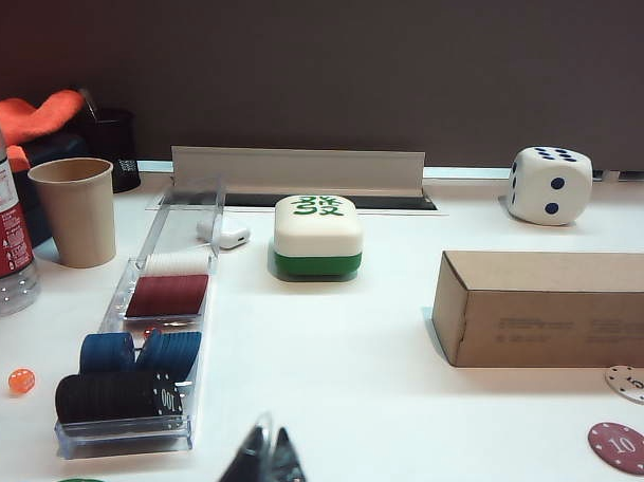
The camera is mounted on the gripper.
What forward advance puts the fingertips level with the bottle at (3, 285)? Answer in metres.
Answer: approximately 0.267 m
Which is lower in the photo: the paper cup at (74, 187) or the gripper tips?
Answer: the gripper tips
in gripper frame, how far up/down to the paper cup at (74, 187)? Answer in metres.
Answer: down 0.079 m
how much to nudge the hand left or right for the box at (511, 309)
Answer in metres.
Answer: right 0.147 m
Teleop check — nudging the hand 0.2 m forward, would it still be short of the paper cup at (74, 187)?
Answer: yes
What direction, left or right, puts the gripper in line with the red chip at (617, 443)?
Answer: right
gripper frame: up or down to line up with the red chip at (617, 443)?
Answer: down
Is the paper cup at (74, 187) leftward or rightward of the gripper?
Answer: left
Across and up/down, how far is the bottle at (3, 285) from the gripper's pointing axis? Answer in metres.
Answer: left 0.249 m, down 0.135 m
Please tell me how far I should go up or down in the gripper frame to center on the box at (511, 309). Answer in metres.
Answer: down 0.120 m
